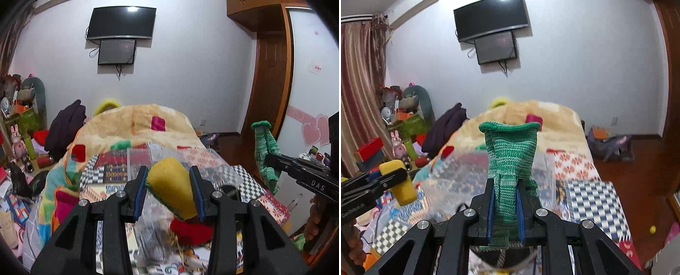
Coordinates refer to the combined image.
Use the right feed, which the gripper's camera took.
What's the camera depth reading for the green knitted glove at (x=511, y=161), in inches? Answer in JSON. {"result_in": 4.5}
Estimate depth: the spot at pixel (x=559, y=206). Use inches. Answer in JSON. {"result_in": 10.7}
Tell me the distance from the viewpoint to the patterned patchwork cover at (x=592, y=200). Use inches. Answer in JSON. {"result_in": 10.7}
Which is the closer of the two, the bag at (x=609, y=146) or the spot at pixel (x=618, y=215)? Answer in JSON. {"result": "spot at pixel (x=618, y=215)"}
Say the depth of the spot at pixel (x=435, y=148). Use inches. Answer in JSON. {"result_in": 32.8}
